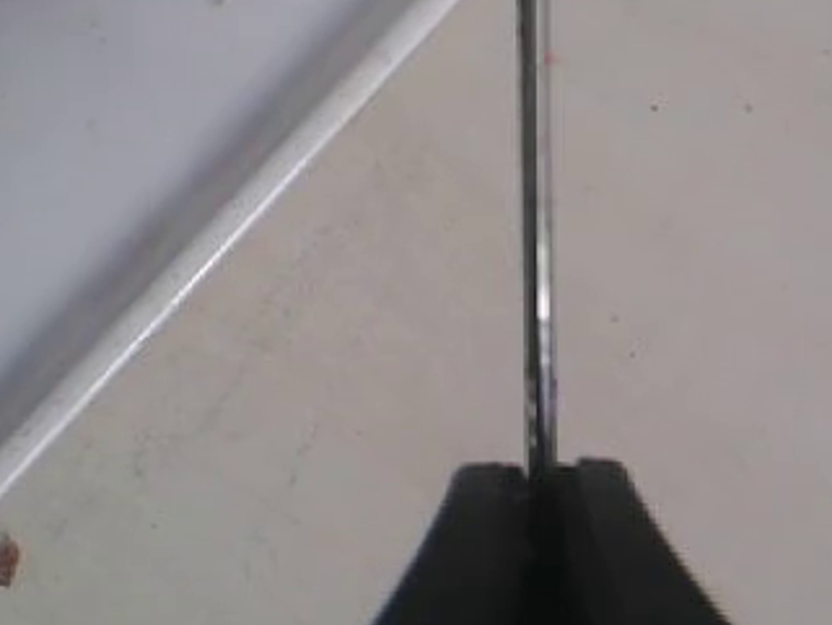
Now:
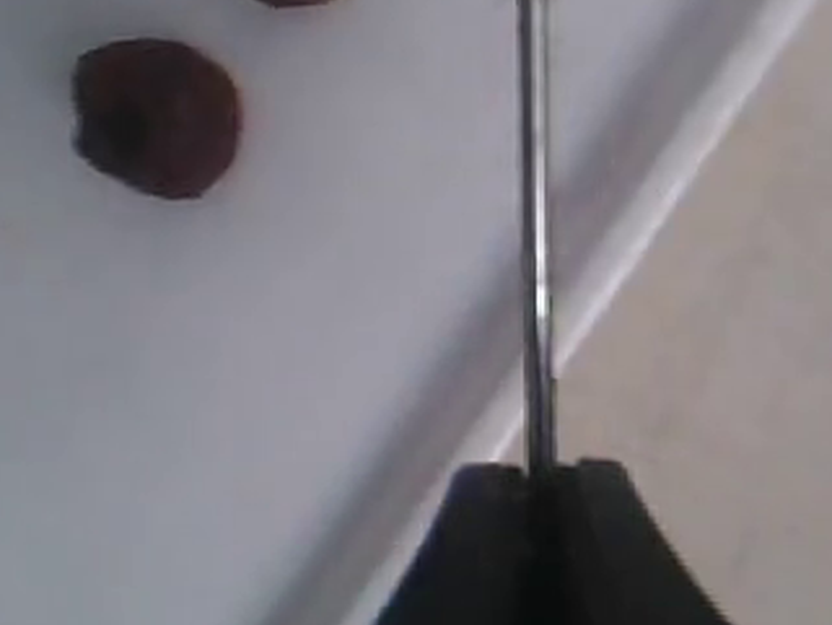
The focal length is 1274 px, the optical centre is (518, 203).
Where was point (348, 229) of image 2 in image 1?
[17, 166]
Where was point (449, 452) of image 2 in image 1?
[86, 357]
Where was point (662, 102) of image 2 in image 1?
[300, 97]
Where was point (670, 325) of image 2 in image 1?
[284, 272]
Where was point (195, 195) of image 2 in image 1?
out of view
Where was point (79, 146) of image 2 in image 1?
out of view
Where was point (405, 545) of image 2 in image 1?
[37, 430]
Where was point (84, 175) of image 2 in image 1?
out of view
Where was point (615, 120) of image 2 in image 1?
[261, 107]
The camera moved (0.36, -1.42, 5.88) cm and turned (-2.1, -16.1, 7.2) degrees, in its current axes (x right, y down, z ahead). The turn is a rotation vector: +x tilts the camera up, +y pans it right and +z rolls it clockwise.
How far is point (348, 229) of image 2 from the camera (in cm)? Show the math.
Match in image 1: (17, 166)
Lens distortion: small
With the camera's turn undone = (17, 166) rotated by (2.1, 16.1, -7.2) degrees = (394, 160)
Disparity in y = 160 - 229 = -69 px
Pixels from centre = 160 - 203 = -43 px
Depth = (focal length * move down - pixels from centre * move ahead) / disparity = (1274 * (-1.42) - (-43) * 5.88) / (-69) = (-1809.08 - (-252.84)) / (-69) = -1556.24 / (-69) = 22.6 cm
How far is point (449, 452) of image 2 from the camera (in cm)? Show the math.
Match in image 1: (86, 357)
Lens distortion: small
With the camera's turn undone = (86, 357) rotated by (2.1, 16.1, -7.2) degrees = (478, 331)
Disparity in y = 331 - 452 = -121 px
Pixels from centre = 331 - 203 = 128 px
Depth = (focal length * move down - pixels from centre * move ahead) / disparity = (1274 * (-1.42) - 128 * 5.88) / (-121) = (-1809.08 - 752.64) / (-121) = -2561.72 / (-121) = 21.2 cm
